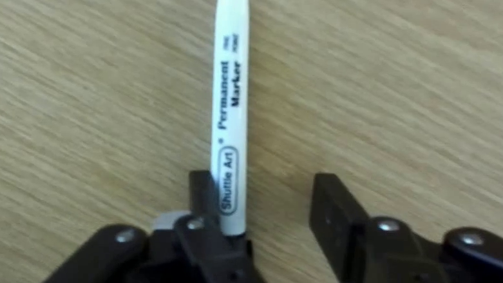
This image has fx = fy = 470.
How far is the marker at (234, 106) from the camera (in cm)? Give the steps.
Actual size ≈ 1.1 cm
Endpoints: (212, 106), (247, 106)
Size in the image = 247 − 212 = 35 px
Distance from the camera = focal length × actual size ÷ size in the image = 470 × 1.1 ÷ 35 = 14.8 cm
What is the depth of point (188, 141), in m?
0.16
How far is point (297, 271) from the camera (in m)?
0.17
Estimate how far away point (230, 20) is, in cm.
14.9
